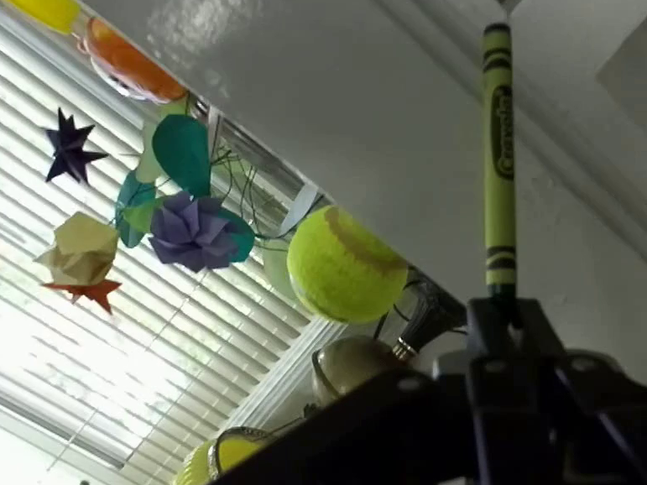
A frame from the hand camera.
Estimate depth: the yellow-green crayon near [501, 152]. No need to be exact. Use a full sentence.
The yellow-green crayon near [501, 152] is at a depth of 17 cm.
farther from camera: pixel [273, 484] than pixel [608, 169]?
No.
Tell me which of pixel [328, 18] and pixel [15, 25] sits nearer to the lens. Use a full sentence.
When pixel [328, 18] and pixel [15, 25] are compared by distance to the camera, the closer is pixel [328, 18].
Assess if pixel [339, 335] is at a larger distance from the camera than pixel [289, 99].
Yes.
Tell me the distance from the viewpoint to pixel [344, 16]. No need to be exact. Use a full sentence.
Pixel [344, 16] has a depth from the camera of 21 cm.
